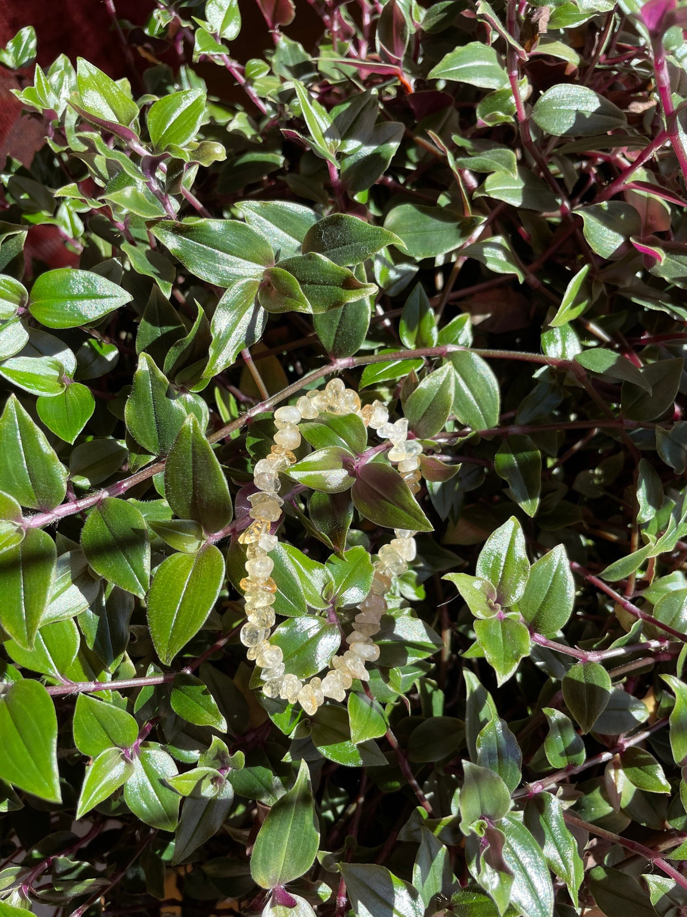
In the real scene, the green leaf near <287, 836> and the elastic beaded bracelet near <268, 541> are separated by 75 millimeters, point to point.
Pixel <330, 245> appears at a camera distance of 214 millimeters.
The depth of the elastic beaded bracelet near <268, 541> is 197 millimeters.
